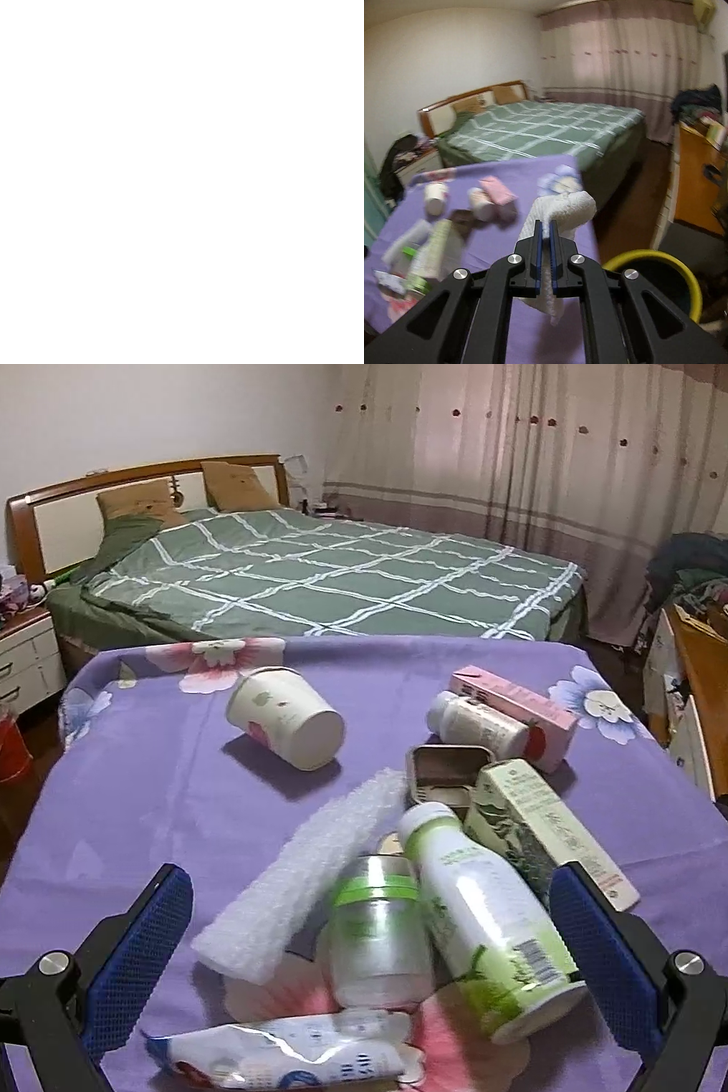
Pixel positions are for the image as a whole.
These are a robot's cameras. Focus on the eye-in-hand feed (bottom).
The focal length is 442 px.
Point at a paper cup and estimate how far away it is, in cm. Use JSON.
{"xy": [287, 719], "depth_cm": 33.4}
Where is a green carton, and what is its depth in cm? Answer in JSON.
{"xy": [548, 829], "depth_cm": 21.8}
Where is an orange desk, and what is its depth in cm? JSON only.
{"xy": [721, 679], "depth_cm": 105.5}
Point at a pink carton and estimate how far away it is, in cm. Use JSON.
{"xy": [520, 704], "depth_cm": 36.3}
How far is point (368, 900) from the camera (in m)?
0.21
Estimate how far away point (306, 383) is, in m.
2.46
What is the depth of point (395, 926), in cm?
19.9
